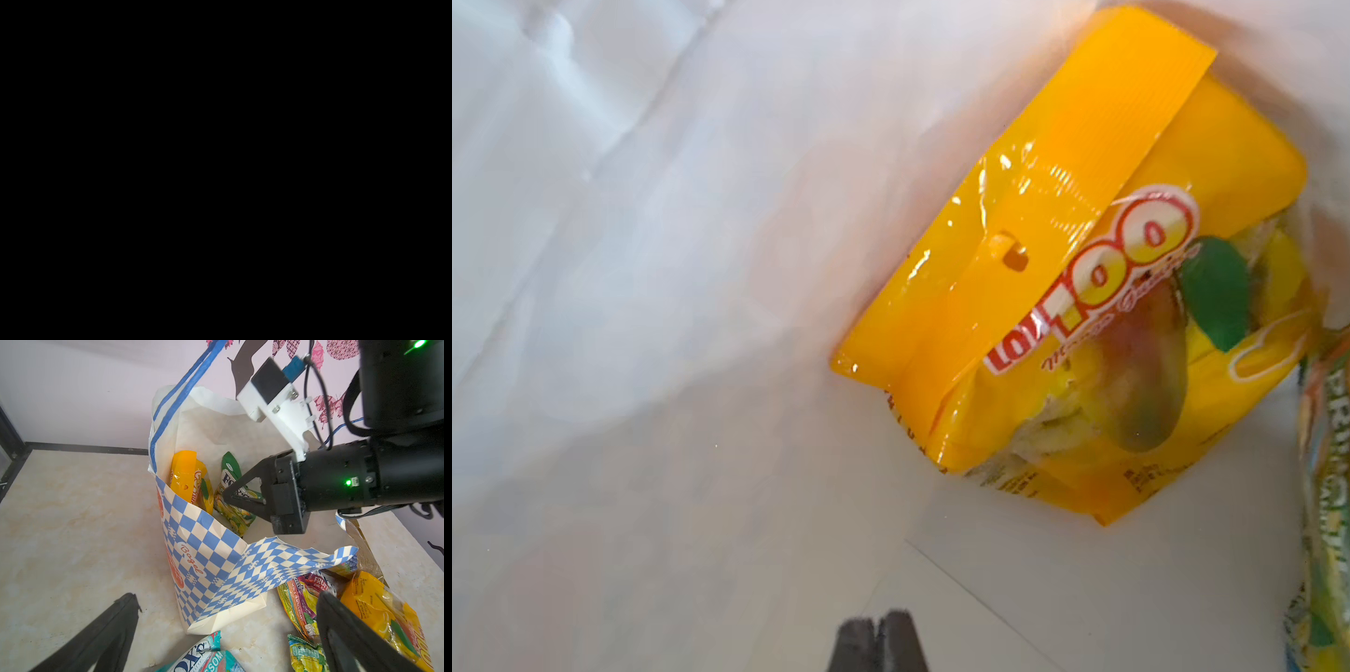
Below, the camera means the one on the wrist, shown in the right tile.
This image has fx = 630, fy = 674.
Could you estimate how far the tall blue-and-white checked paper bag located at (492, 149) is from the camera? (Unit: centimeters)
About 10.4 cm.
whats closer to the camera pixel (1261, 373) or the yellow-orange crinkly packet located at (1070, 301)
The yellow-orange crinkly packet located at (1070, 301).
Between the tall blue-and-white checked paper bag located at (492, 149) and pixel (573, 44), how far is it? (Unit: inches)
About 0.9 in.
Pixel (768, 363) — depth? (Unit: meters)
About 0.192 m.
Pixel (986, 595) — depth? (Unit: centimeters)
About 28.7 cm.
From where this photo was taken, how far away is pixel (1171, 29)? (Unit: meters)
About 0.150 m.
